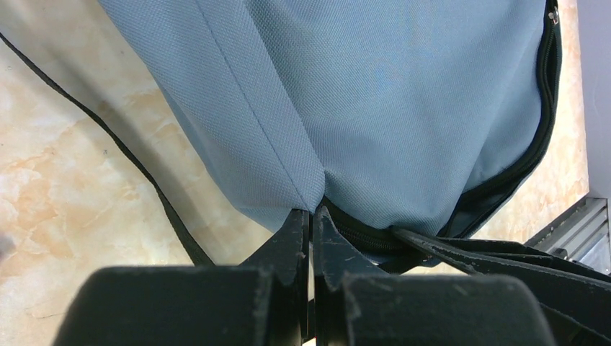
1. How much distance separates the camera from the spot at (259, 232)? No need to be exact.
Approximately 229 millimeters
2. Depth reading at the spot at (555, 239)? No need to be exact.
Approximately 501 millimeters
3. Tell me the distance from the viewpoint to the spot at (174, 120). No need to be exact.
Approximately 196 millimeters
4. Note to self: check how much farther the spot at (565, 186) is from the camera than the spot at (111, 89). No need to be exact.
Approximately 337 millimeters
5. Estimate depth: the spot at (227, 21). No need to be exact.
Approximately 122 millimeters
